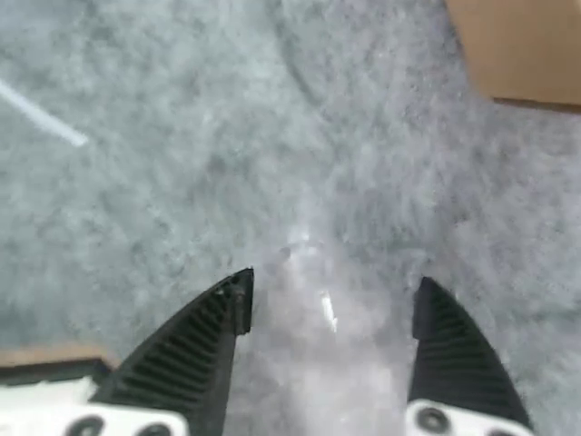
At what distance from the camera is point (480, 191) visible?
145 millimetres

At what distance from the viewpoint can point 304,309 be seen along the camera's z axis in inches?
6.01

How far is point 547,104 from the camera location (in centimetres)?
10.3

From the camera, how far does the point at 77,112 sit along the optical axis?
0.415ft

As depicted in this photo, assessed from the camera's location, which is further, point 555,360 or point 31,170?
point 555,360

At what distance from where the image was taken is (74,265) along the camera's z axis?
14.0cm

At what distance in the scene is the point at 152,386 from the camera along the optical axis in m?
0.085

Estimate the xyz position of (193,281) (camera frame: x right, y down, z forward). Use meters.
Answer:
(-0.037, 0.022, 0.146)

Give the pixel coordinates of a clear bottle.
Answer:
(327, 313)

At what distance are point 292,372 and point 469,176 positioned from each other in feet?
0.324

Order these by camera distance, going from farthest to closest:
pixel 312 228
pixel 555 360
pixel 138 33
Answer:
pixel 555 360 → pixel 312 228 → pixel 138 33

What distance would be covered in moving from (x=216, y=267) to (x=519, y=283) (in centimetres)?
11.5

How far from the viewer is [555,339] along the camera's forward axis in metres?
0.166

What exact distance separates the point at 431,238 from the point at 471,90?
5.2cm

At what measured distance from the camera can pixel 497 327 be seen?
162 mm

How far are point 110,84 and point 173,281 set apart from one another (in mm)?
67

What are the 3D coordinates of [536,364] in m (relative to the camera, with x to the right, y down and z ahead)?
(0.098, 0.060, 0.169)

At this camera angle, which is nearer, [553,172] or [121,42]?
[121,42]
